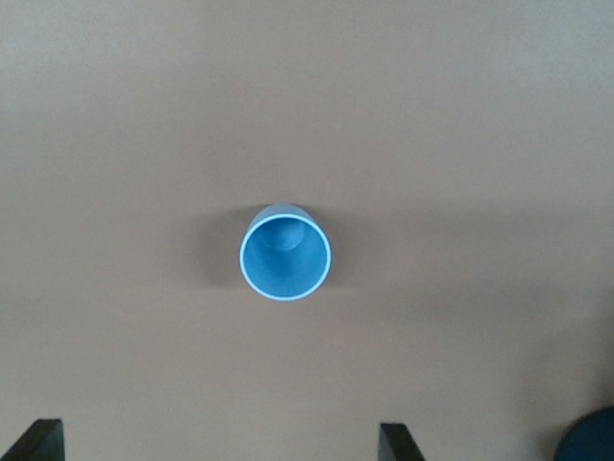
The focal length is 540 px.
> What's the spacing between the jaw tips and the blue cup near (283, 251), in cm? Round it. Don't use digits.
forty centimetres
